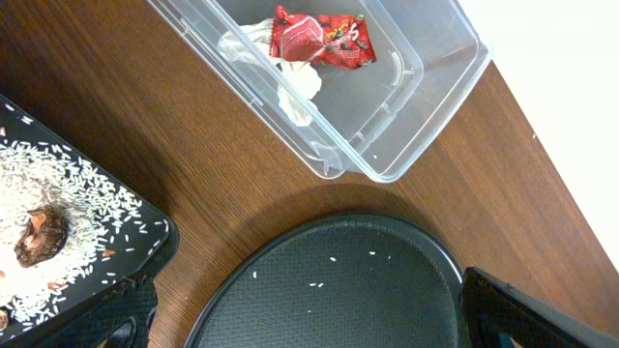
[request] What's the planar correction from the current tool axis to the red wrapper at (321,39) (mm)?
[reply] Right by 10 mm, up by 57 mm.
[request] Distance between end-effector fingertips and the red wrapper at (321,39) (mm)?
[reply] 265 mm.
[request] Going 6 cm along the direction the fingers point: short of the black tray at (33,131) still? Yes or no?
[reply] Yes.
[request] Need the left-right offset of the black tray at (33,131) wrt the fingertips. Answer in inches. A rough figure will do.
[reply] Left by 8 in.
